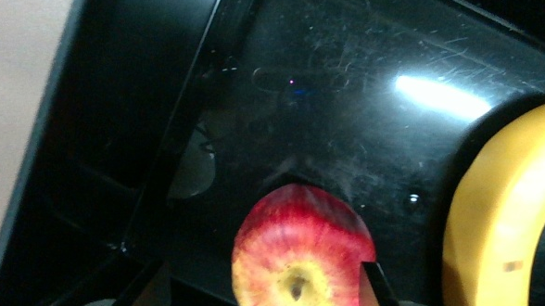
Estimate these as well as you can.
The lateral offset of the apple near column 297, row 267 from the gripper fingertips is 15 millimeters to the right.
